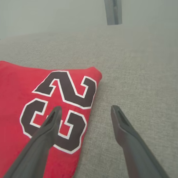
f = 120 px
> Give the 3D distance separating the spot at pixel 36,19 and the garment at pixel 1,99. Use centimeters. Number only.
75.3
> Give the 3D distance separating the spot at pixel 158,43 and the spot at pixel 4,168. Use centimeters. Number only.
28.2
> Give the 3D distance separating the spot at pixel 123,128 and the spot at pixel 63,146. Use centimeters. Number only.
6.7
